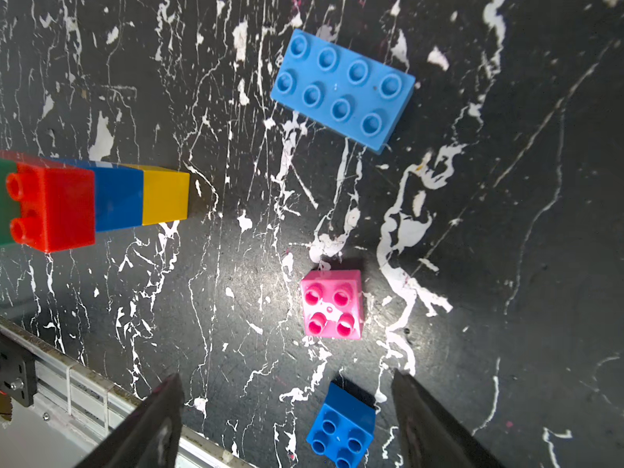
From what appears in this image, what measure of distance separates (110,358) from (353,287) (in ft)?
0.849

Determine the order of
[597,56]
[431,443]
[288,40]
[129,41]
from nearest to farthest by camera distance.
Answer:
1. [431,443]
2. [597,56]
3. [288,40]
4. [129,41]

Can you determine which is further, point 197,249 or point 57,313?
point 57,313

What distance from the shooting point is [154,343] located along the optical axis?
219 mm

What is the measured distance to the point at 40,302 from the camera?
26.5 centimetres

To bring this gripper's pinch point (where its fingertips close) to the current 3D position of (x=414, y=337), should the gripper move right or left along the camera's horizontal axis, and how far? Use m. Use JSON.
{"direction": "right", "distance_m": 0.065}

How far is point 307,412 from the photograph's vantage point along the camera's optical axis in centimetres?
18.2

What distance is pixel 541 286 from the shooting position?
0.434 feet

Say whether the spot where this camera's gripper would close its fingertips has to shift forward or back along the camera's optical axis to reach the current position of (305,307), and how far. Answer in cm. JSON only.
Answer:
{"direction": "forward", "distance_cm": 5.5}

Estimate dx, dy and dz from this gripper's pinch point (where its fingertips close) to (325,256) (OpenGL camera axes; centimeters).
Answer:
(1.5, 3.9, -6.7)

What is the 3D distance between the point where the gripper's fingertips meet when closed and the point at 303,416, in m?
0.112

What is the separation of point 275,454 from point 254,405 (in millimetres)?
39

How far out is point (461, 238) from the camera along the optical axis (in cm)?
13.9

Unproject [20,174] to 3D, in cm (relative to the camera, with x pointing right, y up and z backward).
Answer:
(-11.2, 2.1, -9.1)

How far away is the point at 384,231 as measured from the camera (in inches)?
5.89

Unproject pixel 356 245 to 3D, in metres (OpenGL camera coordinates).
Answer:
(0.025, -0.007, -0.155)

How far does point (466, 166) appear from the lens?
0.134 meters

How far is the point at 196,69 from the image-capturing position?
0.555 feet

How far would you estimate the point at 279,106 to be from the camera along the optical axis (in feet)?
0.514

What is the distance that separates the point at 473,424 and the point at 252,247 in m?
0.159

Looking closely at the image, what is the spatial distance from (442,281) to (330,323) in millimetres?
64

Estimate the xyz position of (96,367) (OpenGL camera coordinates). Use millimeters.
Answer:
(-222, -129, -250)

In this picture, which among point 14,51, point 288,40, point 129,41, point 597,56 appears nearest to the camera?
point 597,56

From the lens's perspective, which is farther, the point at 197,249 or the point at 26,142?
the point at 26,142

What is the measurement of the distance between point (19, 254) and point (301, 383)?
338mm

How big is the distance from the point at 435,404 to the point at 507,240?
9.2 cm
